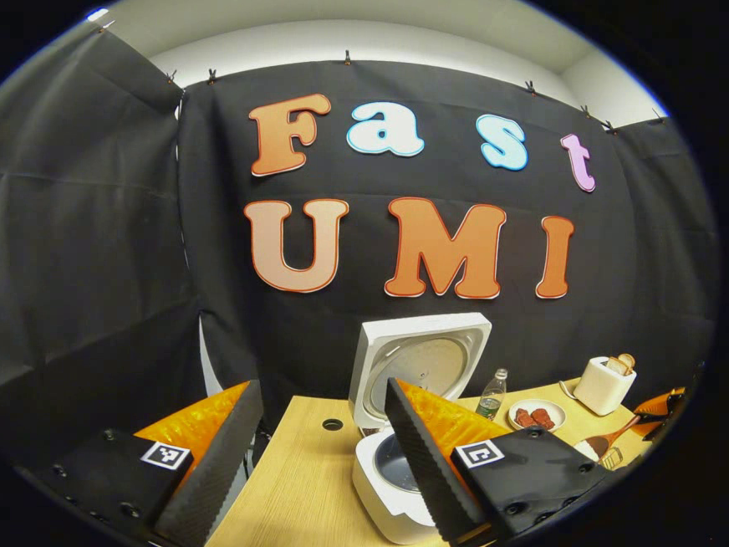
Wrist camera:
<question>Depth reading at the point at [400, 393]? Roughly is fine.</question>
<answer>13 centimetres.</answer>
<question>Need depth of the point at [185, 263] from the camera. Roughly is fine.</question>
<answer>70 centimetres.</answer>
<question>depth check: the point at [348, 418] vs the point at [440, 341], which is farther</question>
<answer>The point at [348, 418].</answer>
<question>For this image, determine the depth of the point at [420, 367]. Roughly is fine.</question>
<answer>37 centimetres.</answer>
<question>Taking 100 centimetres as the threshold, is the point at [315, 259] beyond it from the camera? Yes or no?</question>
<answer>No.</answer>
